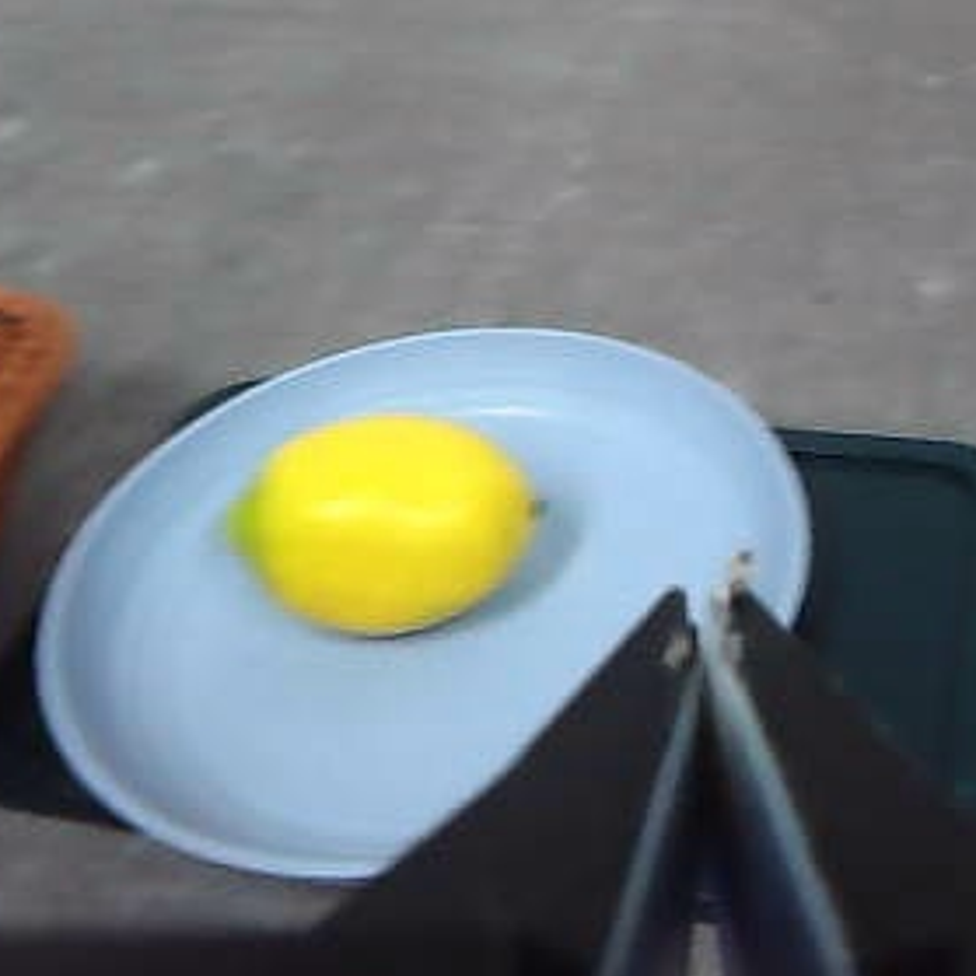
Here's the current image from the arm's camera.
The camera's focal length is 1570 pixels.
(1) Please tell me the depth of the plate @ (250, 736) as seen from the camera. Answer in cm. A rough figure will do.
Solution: The plate @ (250, 736) sits about 40 centimetres away.
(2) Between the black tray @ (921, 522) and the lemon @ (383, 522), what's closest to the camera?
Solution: I'd say the lemon.
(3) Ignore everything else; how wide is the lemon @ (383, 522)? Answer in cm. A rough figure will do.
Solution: That'd be about 7 centimetres.
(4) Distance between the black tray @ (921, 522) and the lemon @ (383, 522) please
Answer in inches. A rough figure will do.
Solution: I'd say 6 inches.
